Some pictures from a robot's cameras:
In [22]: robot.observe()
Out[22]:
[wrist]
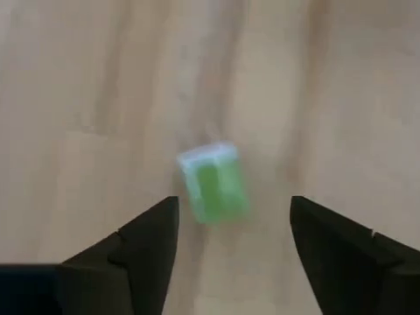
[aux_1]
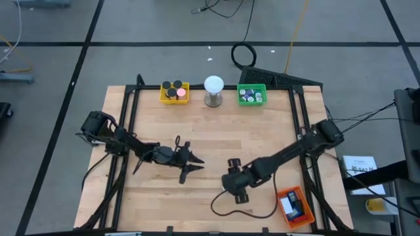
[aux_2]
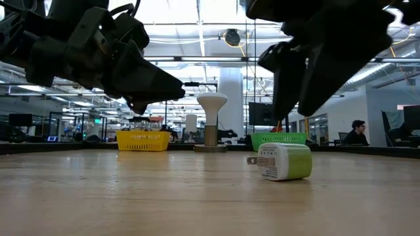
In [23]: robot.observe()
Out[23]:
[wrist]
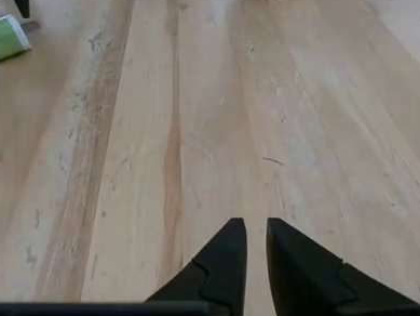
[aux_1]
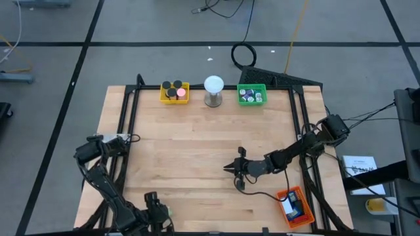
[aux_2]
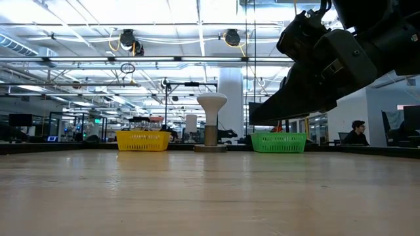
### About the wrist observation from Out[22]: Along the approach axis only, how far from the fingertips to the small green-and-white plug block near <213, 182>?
2.9 cm.

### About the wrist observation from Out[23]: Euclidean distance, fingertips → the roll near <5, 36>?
30.5 cm.

